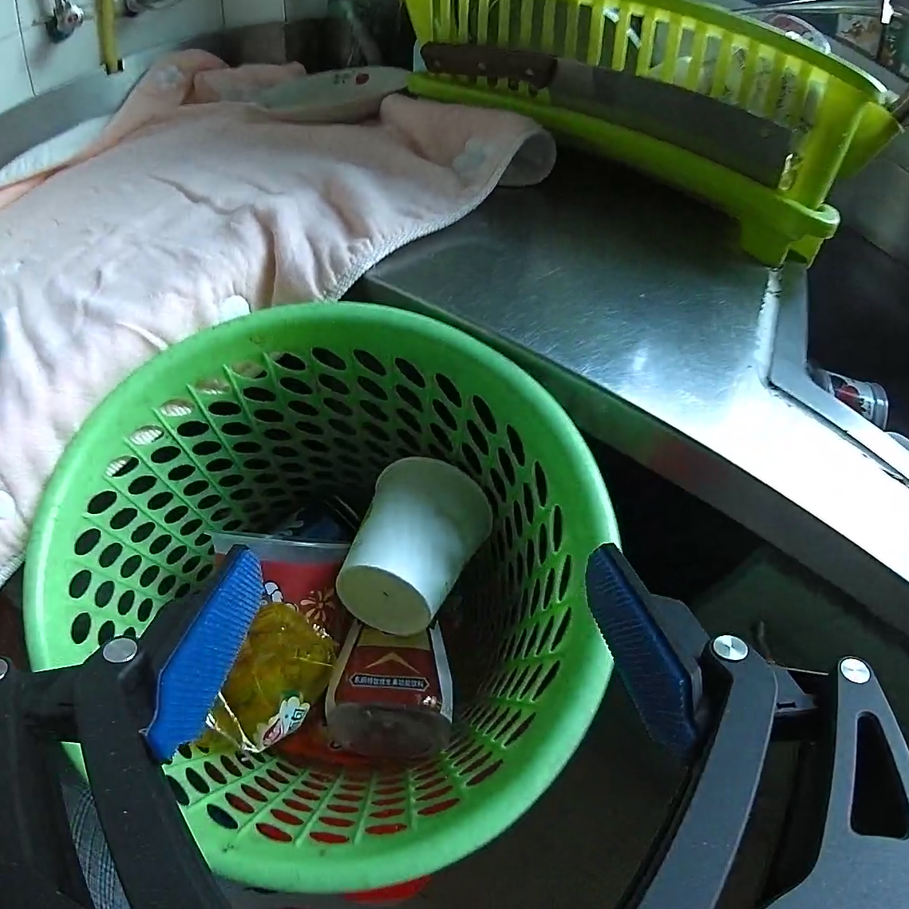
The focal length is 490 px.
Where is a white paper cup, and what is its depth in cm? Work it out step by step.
Position in the image: (428, 520)
Edge pixels: (382, 631), (450, 465)
Span in the image = √((450 − 382)² + (631 − 465)²) = 179 px
Real span ≈ 10.0 cm
Distance = focal length × real span ÷ span in the image = 490 × 10.0 ÷ 179 = 27.4 cm
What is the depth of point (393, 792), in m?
0.19
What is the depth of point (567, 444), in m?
0.20
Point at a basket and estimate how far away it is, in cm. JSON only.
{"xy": [272, 409], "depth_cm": 29.1}
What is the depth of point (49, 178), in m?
0.42
